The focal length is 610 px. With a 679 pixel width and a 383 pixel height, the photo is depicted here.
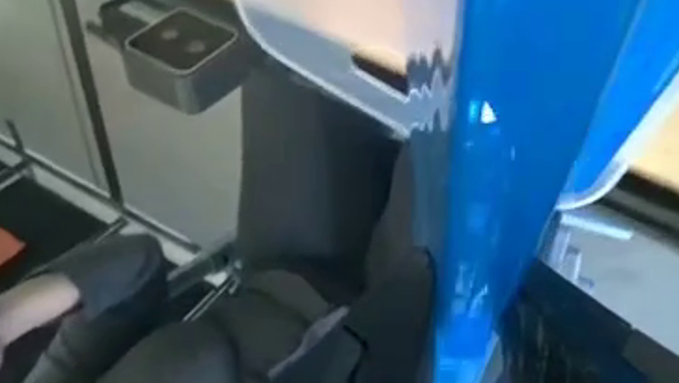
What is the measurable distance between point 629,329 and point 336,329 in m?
0.04

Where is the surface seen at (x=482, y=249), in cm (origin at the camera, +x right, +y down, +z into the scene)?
(1.8, 0.7, 7.7)

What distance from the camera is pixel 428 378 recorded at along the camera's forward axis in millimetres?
77

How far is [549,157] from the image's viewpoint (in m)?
0.06

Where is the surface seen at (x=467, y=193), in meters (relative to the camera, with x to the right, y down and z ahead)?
(0.015, 0.000, 0.069)

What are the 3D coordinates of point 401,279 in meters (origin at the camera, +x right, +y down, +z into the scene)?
(0.009, 0.012, 0.087)

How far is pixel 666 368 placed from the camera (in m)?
0.06

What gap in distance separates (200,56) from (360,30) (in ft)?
0.30

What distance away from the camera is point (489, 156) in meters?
0.06

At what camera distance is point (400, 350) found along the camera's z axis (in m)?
0.07

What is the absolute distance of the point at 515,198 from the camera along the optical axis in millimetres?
68

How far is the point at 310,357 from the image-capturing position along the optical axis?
6.7cm

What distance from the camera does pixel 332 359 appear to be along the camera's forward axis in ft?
0.22

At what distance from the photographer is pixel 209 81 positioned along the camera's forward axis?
0.32 m

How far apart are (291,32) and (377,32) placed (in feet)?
0.14

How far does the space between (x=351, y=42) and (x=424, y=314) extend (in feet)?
0.75
